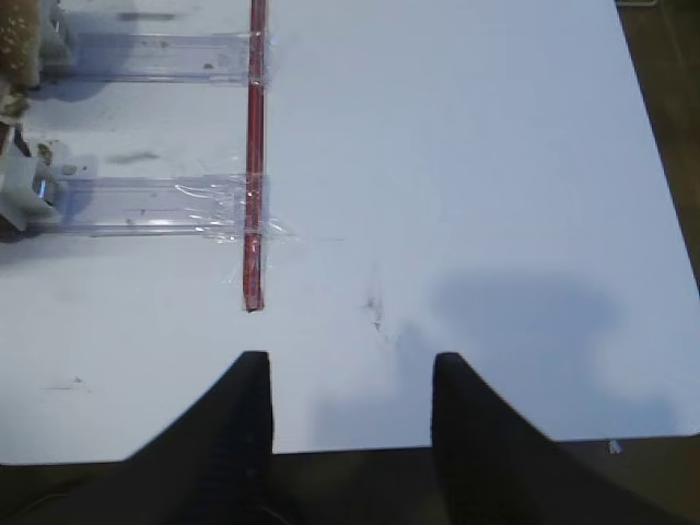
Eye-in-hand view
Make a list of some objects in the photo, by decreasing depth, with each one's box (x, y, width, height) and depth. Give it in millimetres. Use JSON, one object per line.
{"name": "clear plastic strip", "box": [45, 33, 219, 52], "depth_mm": 360}
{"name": "clear plastic strip", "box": [30, 175, 215, 66], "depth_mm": 323}
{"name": "dark red stick", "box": [243, 0, 24, 312], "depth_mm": 317}

